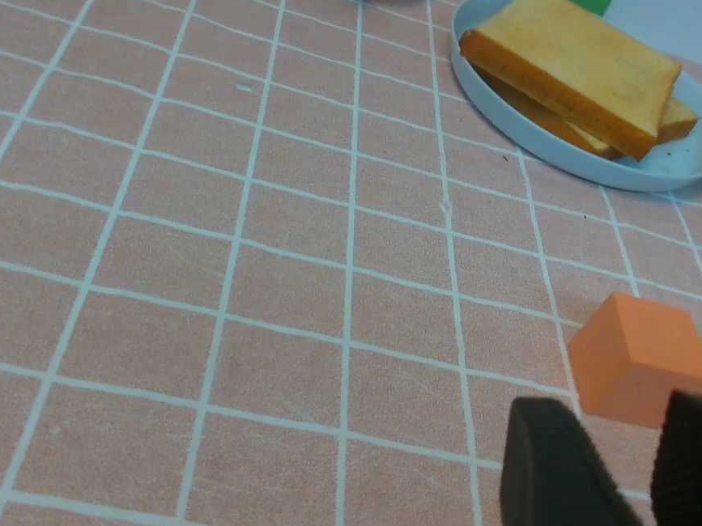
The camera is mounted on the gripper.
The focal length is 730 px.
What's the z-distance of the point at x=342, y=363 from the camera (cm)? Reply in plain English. The distance from the camera to the point at x=342, y=363 comes out to 25.4 centimeters.
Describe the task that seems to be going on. The gripper seems to be getting ready to pick up the orange block.
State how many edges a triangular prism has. A triangular prism has nine edges.
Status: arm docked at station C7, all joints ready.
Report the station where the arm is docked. The arm is docked at station C7.
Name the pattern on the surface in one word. Grid
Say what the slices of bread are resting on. A light blue plate
